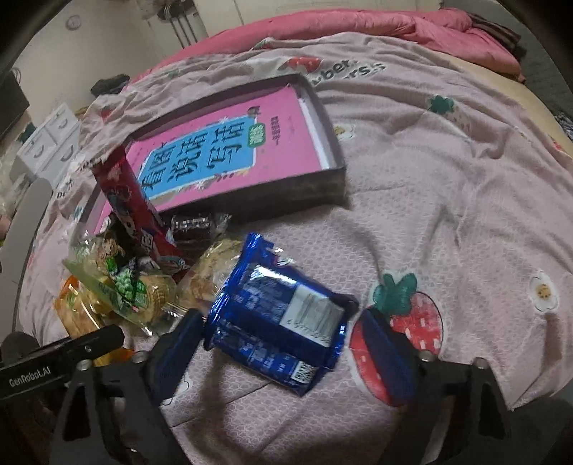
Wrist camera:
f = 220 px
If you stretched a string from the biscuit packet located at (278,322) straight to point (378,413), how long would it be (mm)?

70 millimetres

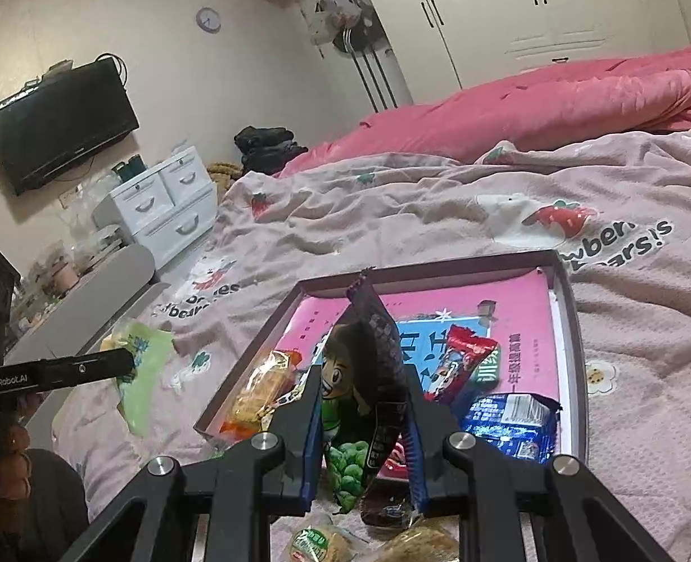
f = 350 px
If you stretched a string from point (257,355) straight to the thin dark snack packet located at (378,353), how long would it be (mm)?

280 millimetres

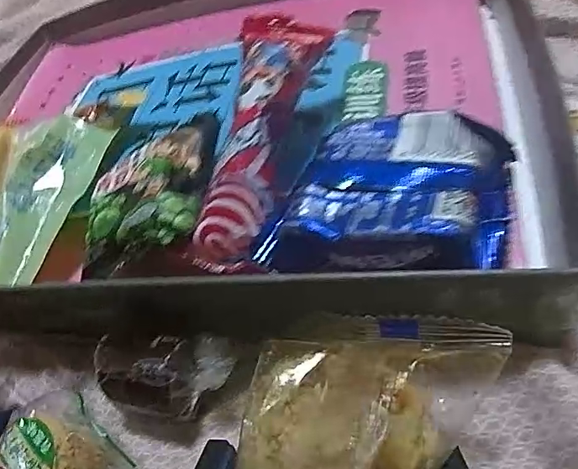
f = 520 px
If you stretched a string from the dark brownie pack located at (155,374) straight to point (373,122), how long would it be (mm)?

100 millimetres

